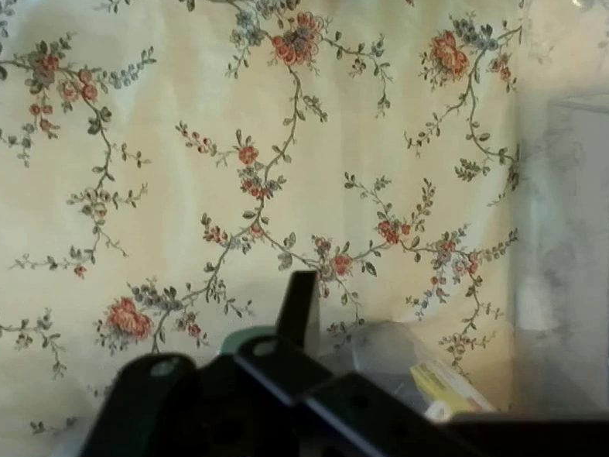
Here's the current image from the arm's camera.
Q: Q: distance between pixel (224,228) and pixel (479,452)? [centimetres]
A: I'd say 38 cm.
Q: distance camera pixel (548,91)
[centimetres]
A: That's 44 cm.
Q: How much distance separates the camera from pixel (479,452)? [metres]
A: Roughly 0.08 m.
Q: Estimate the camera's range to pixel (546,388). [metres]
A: 0.50 m, roughly.
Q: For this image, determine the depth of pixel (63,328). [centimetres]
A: Somewhere near 44 cm.
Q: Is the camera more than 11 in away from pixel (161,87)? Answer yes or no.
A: yes
